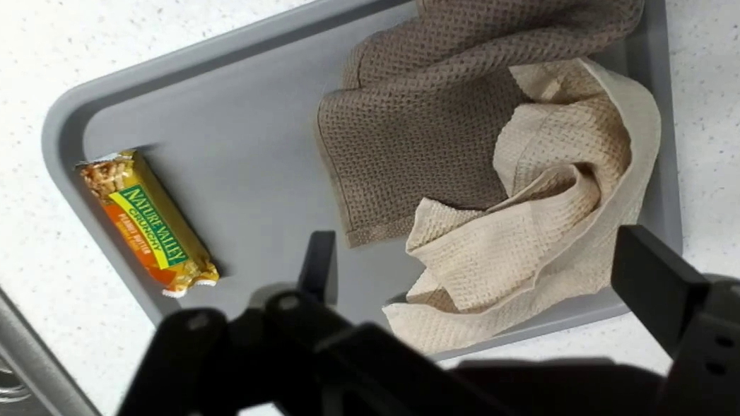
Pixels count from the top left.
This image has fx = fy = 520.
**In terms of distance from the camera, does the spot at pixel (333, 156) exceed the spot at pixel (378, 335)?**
Yes.

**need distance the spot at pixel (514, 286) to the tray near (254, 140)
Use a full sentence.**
In the real scene, the spot at pixel (514, 286) and the tray near (254, 140) are separated by 20.4 cm, point to point.

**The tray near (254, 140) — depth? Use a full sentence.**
The tray near (254, 140) has a depth from the camera of 36.2 cm.

